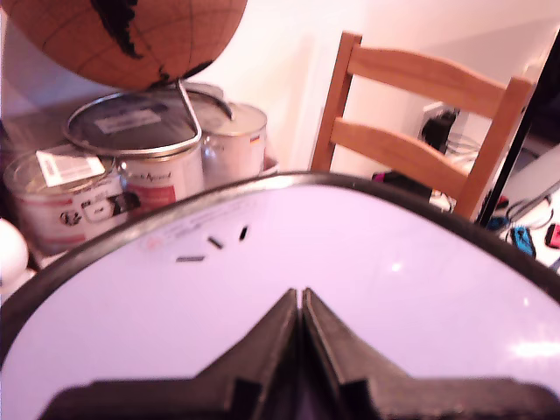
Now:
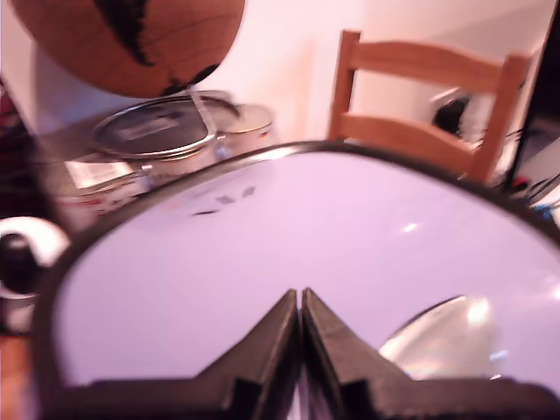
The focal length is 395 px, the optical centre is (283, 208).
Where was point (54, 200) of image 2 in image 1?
[18, 196]
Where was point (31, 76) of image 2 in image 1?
[3, 53]
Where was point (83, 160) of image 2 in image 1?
[54, 152]
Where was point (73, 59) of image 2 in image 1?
[51, 42]
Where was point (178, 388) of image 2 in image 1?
on the gripper
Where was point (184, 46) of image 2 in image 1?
[177, 40]
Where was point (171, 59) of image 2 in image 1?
[162, 53]
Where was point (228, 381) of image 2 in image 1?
on the gripper
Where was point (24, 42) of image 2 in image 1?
out of view
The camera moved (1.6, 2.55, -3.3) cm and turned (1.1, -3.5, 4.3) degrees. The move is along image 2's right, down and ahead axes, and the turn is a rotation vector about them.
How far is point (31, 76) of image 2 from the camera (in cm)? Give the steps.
Same point in image 1: (3, 53)
Lens distortion: small
With the camera's turn undone = (3, 53) rotated by (-1.1, 3.5, -4.3) degrees = (30, 87)
Shift in y = 87 − 76 = 11 px
Pixels from centre = 87 − 208 = -121 px
Depth = (focal length × move down − pixels from centre × move ahead) ÷ shift = (395 × 2.55 − (-121) × (-3.3)) ÷ 11 = (1007.25 − 399.3) ÷ 11 = 607.95 ÷ 11 = 55.3 cm
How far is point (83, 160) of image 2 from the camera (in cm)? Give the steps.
Same point in image 1: (54, 152)
Lens distortion: small
With the camera's turn undone = (54, 152) rotated by (-1.1, 3.5, -4.3) degrees = (82, 177)
Shift in y = 177 − 160 = 17 px
Pixels from centre = 177 − 208 = -31 px
Depth = (focal length × move down − pixels from centre × move ahead) ÷ shift = (395 × 2.55 − (-31) × (-3.3)) ÷ 17 = (1007.25 − 102.3) ÷ 17 = 904.95 ÷ 17 = 53.2 cm
